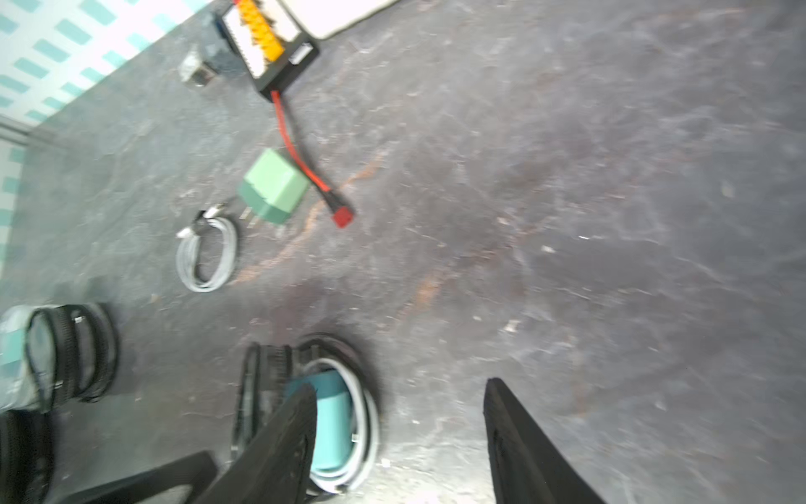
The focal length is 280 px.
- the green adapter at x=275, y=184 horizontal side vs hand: left
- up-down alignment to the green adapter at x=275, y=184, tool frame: up: 0.028 metres
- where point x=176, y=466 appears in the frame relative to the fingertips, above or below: below
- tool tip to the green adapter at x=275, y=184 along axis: 0.155 metres
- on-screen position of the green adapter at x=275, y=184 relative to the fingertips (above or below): above
